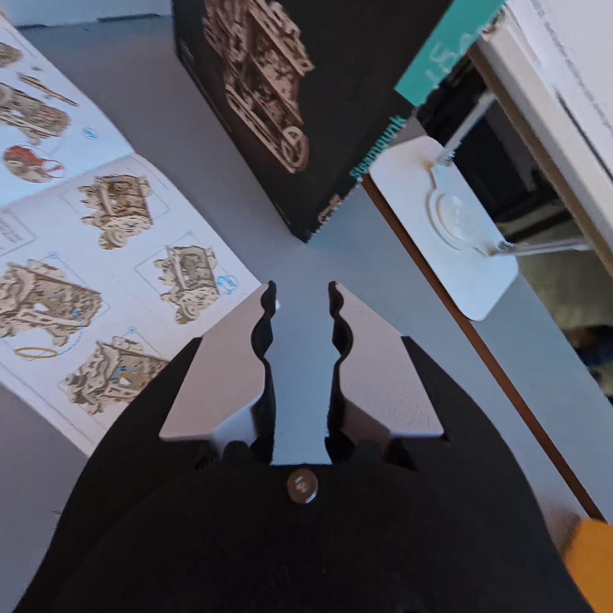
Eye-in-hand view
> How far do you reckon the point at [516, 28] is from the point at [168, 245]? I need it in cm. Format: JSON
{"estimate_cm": 25.9}
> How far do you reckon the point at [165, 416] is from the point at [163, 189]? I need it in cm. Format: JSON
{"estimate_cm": 17.2}
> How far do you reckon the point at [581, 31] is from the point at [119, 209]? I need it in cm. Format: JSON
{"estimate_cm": 30.0}
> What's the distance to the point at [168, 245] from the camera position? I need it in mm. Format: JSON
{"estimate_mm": 176}
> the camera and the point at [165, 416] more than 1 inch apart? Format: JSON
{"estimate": true}
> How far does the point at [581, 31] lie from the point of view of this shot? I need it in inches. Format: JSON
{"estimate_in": 5.9}
